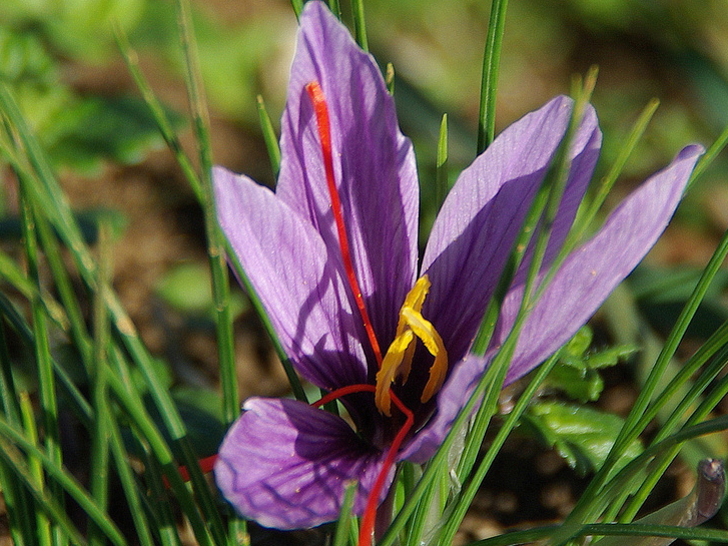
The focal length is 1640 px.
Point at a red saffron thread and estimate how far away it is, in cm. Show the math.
Location: (336, 208)
Opposite edges: (312, 82), (376, 365)
Size in the image = sqrt((376 - 312)**2 + (365 - 82)**2) = 290 px
Actual size ~ 2.5 cm
Distance = focal length * actual size / size in the image = 1640 * 2.5 / 290 = 14.1 cm
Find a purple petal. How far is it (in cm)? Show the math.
Location: (352, 163)
Opposite edges: (311, 2), (392, 337)
Size in the image = sqrt((392 - 311)**2 + (337 - 2)**2) = 345 px
Actual size ~ 3.0 cm
Distance = focal length * actual size / size in the image = 1640 * 3.0 / 345 = 14.3 cm
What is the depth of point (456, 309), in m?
0.147
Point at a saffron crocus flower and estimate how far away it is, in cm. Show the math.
Location: (386, 290)
Opposite edges: (244, 514), (556, 99)
Size in the image = sqrt((556 - 244)**2 + (514 - 99)**2) = 519 px
Actual size ~ 4.5 cm
Distance = focal length * actual size / size in the image = 1640 * 4.5 / 519 = 14.2 cm
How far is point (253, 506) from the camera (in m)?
0.128
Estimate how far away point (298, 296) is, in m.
0.142
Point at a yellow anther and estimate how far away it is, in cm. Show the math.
Location: (407, 349)
Opposite edges: (386, 415), (428, 279)
Size in the image = sqrt((428 - 386)**2 + (415 - 279)**2) = 142 px
Actual size ~ 1.2 cm
Distance = focal length * actual size / size in the image = 1640 * 1.2 / 142 = 13.9 cm
